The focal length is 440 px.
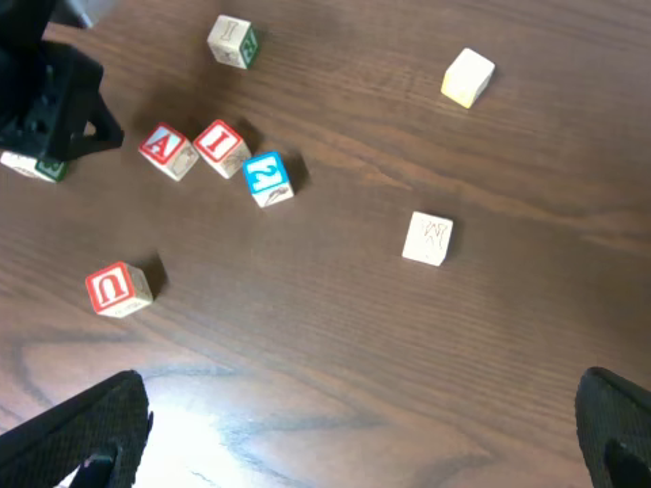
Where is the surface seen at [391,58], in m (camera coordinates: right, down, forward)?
(0.061, -0.169, 0.398)

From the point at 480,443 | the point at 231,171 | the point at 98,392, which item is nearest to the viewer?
the point at 98,392

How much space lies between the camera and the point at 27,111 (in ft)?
0.84

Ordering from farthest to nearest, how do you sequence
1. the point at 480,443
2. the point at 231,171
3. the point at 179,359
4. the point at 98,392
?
1. the point at 231,171
2. the point at 179,359
3. the point at 480,443
4. the point at 98,392

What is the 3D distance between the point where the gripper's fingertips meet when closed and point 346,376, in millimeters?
242

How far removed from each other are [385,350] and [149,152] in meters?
0.24

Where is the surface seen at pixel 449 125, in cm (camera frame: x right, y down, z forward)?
(10.8, -10.3, 37.5)

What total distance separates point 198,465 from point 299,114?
0.29 metres

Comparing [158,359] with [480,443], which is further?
[158,359]

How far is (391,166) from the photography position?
1.213 ft

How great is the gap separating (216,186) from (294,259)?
0.311 ft

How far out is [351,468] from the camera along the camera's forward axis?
1.021ft

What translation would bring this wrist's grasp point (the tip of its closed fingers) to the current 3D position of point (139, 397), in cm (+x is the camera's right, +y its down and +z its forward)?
(-4.7, -0.1, 0.4)

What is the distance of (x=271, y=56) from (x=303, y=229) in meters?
0.17

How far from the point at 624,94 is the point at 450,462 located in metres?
0.34

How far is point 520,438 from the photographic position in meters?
0.30

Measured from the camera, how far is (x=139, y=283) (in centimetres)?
34.5

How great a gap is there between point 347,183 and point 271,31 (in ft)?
0.57

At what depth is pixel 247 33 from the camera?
38.6cm

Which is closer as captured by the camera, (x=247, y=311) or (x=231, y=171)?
(x=247, y=311)

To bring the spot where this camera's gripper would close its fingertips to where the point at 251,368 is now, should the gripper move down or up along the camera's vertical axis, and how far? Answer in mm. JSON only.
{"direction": "down", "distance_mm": 59}

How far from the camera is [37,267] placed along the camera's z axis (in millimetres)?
376

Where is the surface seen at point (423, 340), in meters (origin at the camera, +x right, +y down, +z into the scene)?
(0.075, 0.073, 0.329)

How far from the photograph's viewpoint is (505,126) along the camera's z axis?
1.213 feet

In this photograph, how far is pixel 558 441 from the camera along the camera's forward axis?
0.989 ft

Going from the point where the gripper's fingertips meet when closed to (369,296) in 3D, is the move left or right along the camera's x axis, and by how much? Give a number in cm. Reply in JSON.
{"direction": "right", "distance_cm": 2.9}

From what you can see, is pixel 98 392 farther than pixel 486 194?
No
